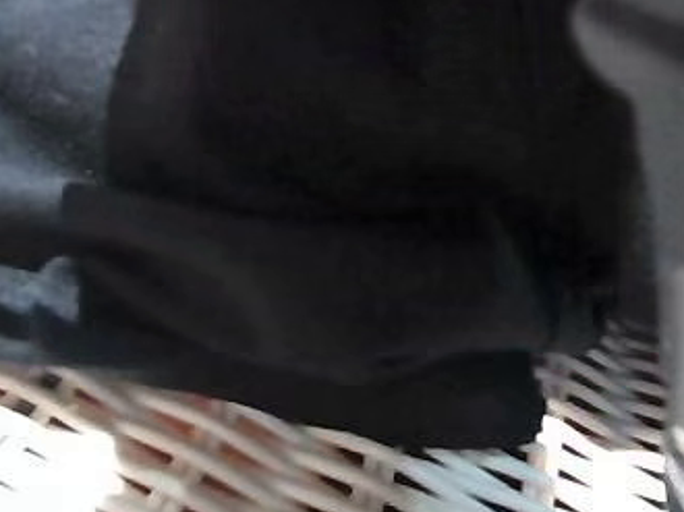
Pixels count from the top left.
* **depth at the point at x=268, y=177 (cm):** 11
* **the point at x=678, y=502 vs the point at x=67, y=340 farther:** point at x=67, y=340
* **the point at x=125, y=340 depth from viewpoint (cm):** 11
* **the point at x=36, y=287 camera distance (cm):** 11
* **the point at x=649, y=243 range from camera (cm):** 11
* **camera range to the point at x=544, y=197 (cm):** 11
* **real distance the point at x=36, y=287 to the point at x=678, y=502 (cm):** 10
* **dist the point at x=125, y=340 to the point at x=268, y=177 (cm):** 4
